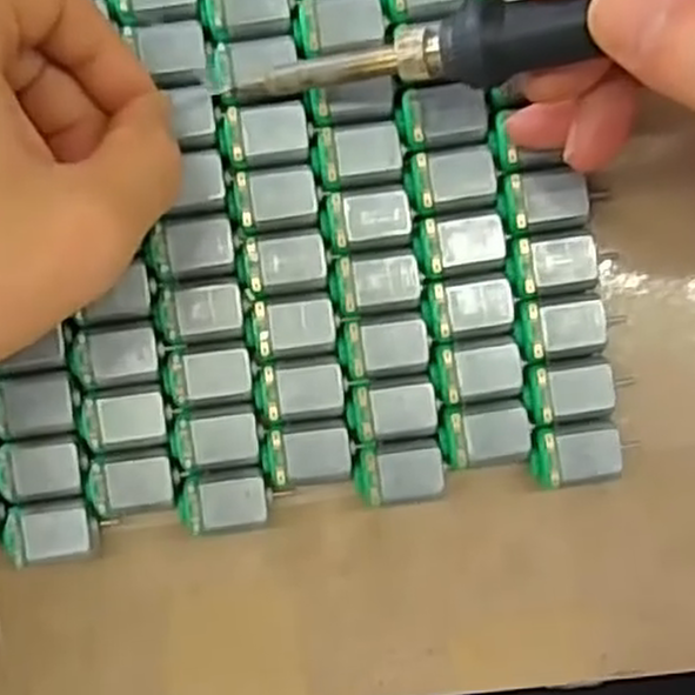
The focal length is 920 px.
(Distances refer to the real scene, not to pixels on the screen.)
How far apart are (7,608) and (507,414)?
0.169 m

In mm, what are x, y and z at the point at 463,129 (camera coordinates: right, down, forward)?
(35, -65, 281)

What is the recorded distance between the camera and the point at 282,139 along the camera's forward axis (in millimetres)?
281

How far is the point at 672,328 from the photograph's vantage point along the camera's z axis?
0.963 feet

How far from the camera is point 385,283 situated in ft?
0.914

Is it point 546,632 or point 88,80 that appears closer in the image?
point 88,80

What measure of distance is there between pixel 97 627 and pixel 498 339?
15.6 centimetres

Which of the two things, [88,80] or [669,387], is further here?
[669,387]

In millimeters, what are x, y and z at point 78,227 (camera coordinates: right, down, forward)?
(-60, -27, 208)

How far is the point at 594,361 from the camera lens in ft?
0.923

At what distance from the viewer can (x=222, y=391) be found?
28.0cm

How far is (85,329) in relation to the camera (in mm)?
278

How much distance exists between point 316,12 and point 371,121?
3.6 centimetres

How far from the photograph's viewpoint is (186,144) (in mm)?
281

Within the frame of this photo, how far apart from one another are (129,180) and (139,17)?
0.085 m

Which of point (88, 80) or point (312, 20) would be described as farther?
point (312, 20)

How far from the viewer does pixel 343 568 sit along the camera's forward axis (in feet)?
0.962

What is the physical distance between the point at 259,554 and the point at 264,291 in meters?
0.085

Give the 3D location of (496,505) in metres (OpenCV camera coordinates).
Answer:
(0.048, 0.050, 0.293)

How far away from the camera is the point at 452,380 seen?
10.98 inches
